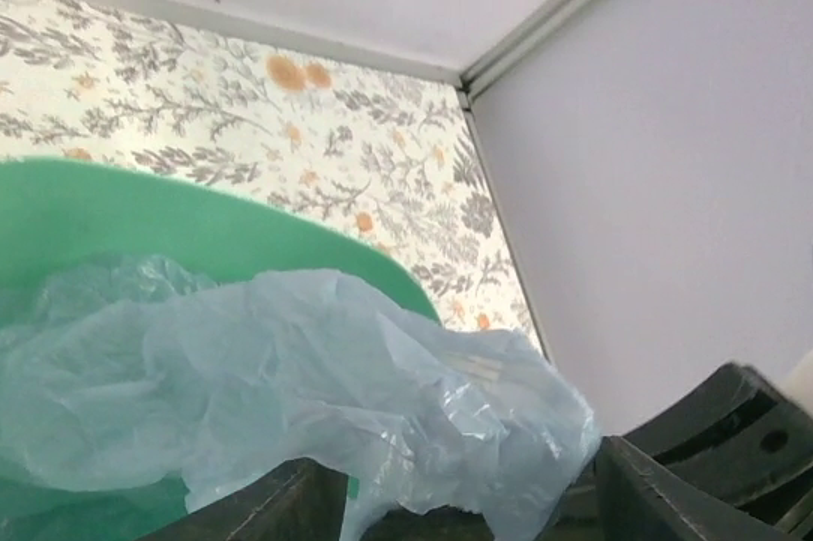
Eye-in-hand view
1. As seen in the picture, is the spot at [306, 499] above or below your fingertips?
In the picture, the spot at [306, 499] is below the fingertips.
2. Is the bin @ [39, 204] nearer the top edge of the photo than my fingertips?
Yes.
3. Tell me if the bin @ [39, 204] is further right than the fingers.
No.
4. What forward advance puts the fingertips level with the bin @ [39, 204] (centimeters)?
Something like 9.6 centimetres.
